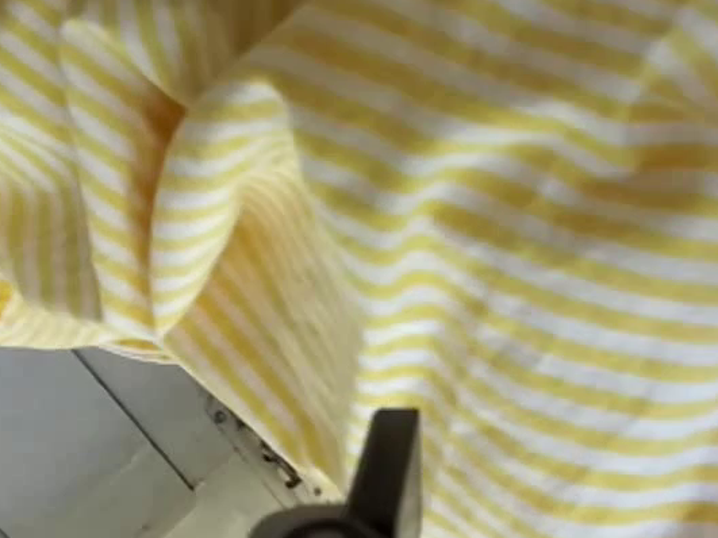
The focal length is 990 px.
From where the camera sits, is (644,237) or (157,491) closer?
(644,237)

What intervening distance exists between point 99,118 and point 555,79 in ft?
0.40

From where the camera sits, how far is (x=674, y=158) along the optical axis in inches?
7.46

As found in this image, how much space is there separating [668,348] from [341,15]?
0.09 m

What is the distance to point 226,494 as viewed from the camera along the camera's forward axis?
2.341 ft

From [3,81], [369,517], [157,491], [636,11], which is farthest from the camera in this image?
[157,491]

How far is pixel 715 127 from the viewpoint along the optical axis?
0.19 metres

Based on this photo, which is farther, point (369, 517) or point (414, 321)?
point (414, 321)

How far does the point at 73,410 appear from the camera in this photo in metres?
0.68

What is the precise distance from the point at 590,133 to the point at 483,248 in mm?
31

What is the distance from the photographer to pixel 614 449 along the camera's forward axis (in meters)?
0.20

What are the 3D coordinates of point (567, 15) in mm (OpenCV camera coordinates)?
(40, -49, 190)

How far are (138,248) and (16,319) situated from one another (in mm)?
82

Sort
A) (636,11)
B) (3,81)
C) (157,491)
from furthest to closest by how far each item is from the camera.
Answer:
(157,491), (3,81), (636,11)

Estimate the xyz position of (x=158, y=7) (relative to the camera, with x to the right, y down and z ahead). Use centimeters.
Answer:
(-4.5, -6.0, 24.1)

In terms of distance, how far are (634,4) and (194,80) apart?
0.11 metres

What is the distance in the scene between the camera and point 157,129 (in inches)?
10.12

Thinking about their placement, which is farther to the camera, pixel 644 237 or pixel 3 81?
pixel 3 81

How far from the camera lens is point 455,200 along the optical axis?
0.658ft

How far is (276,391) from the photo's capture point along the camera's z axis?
286 mm

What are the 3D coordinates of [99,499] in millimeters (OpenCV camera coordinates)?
(-168, 152, 670)

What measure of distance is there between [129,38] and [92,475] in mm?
485

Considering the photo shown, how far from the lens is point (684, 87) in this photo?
188mm
